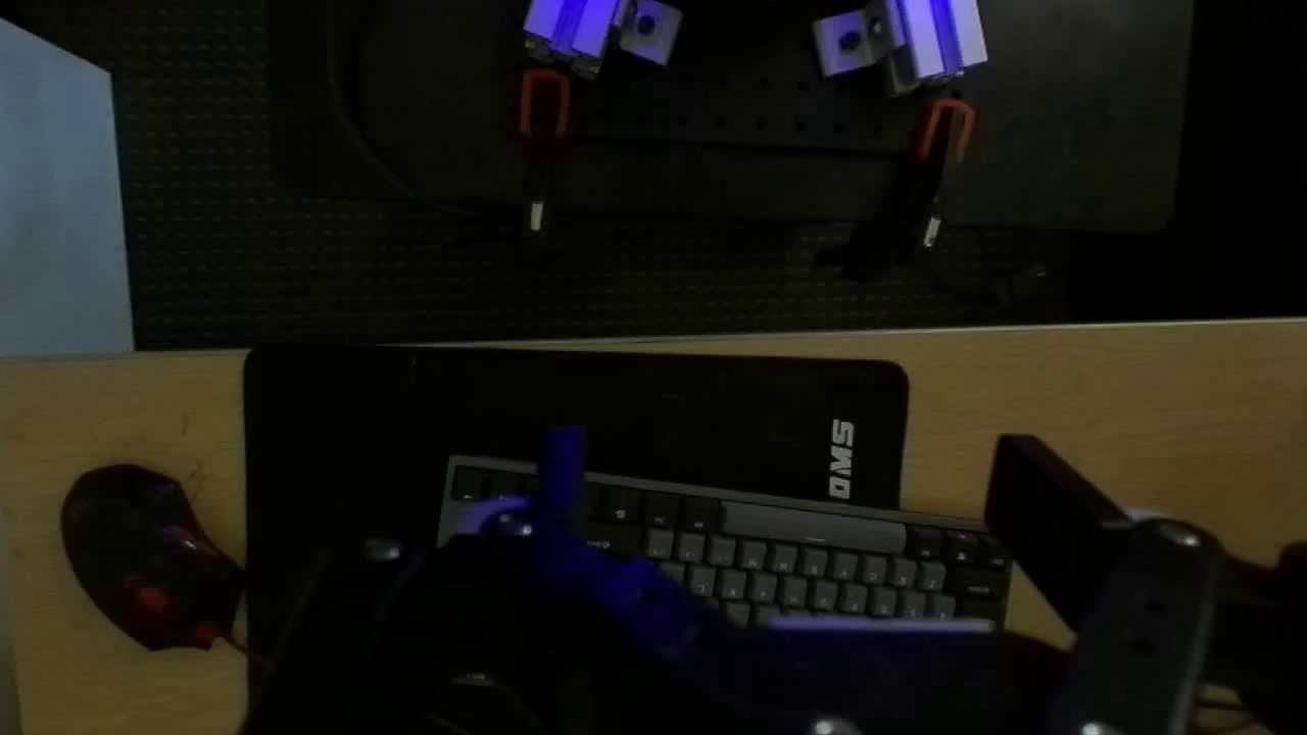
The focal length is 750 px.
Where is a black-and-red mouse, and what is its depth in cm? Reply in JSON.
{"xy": [149, 556], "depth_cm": 40.9}
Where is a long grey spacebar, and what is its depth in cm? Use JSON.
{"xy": [815, 526], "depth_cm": 45.2}
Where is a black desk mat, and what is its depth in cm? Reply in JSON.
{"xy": [633, 404], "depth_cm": 45.6}
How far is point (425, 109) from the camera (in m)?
0.445
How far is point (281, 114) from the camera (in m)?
0.437
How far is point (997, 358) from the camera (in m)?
0.484
